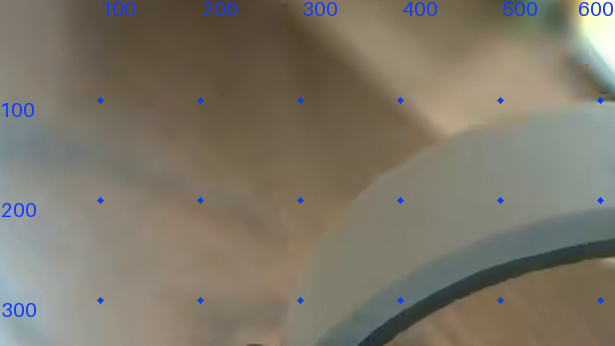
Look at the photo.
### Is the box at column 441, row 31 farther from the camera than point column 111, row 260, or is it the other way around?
box at column 441, row 31

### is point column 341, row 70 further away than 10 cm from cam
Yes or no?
yes

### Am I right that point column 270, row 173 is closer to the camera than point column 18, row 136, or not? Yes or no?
no

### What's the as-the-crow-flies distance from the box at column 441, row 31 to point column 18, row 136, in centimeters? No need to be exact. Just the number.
15

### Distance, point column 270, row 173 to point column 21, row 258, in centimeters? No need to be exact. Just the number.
8

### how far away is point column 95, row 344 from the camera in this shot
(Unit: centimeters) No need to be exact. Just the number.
20

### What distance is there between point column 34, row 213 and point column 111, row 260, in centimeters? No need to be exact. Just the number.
3

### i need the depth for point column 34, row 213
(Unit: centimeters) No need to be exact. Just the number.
18

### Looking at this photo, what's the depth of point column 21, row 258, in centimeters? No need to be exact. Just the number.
19

